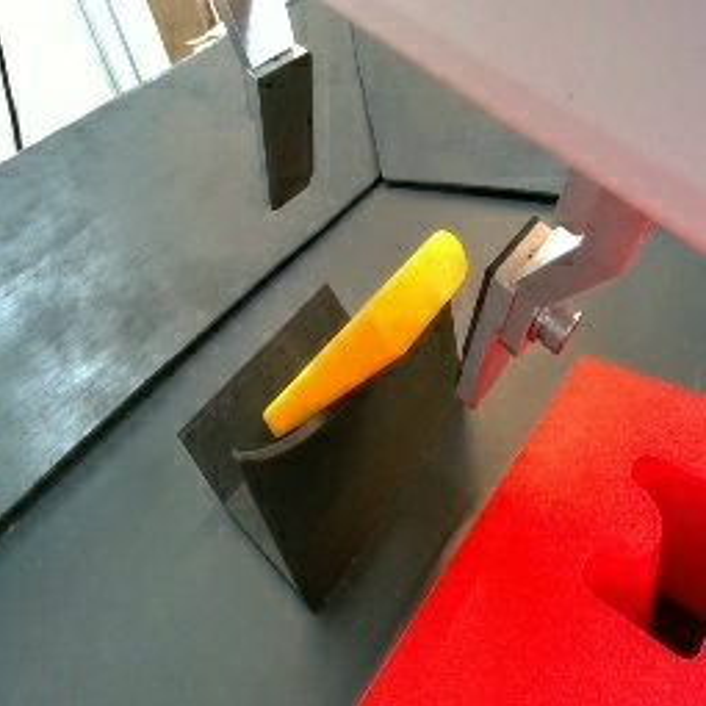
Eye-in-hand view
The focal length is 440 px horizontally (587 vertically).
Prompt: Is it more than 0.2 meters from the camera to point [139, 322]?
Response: yes

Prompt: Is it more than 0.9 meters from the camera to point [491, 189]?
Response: no

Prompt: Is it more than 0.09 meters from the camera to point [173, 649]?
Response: yes

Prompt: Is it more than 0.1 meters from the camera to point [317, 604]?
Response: yes

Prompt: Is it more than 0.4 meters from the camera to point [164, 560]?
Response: no

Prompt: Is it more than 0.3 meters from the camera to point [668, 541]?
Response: no

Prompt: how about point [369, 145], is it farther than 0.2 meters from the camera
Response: yes

